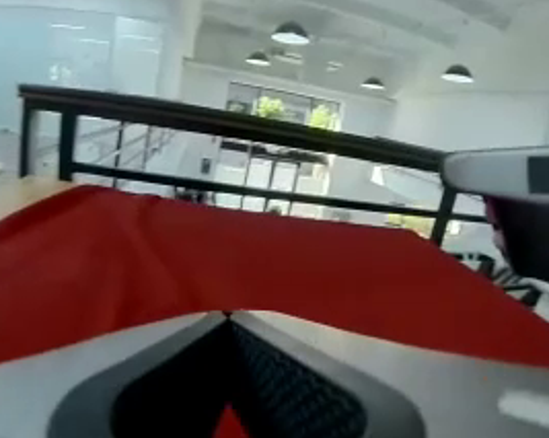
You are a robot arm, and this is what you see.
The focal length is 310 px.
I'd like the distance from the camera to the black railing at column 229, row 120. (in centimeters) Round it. It's roughly 88 cm from the lens.
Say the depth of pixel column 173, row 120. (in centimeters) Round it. That's 84 cm.
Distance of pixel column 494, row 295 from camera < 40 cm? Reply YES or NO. NO
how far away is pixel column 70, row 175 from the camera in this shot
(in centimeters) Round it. I'd say 85 cm.
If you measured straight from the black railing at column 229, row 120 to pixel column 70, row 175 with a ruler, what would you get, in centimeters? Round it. roughly 54 cm
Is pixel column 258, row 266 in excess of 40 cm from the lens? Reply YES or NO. YES
